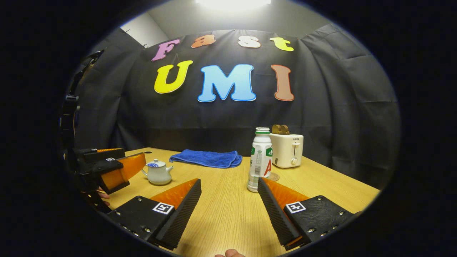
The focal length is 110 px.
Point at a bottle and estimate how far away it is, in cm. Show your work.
Position in the image: (261, 150)
Opposite edges: (250, 158), (271, 161)
Size in pixels = sqrt((271 - 250)^2 + (161 - 158)^2) = 21 px
Physical size: about 5.2 cm
Depth = focal length * physical size / size in pixels = 110 * 5.2 / 21 = 27.2 cm
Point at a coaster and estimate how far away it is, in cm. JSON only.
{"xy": [273, 177], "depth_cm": 35.7}
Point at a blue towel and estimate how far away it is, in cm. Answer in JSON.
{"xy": [210, 159], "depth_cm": 51.2}
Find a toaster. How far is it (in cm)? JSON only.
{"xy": [286, 143], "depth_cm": 42.5}
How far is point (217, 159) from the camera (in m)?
0.513
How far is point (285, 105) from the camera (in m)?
0.640
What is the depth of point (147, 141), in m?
0.733
